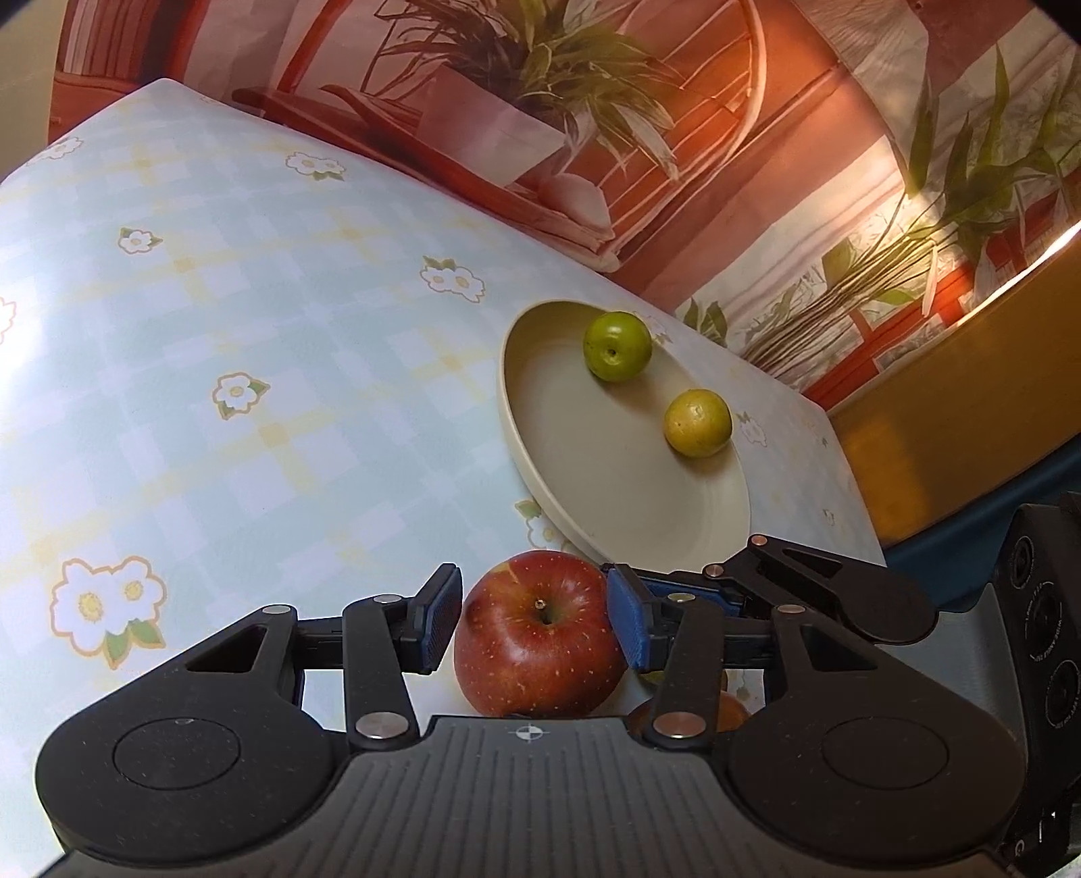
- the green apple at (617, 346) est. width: 4.2 cm
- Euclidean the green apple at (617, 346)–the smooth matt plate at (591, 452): 6.8 cm
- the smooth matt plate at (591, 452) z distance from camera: 27.6 cm
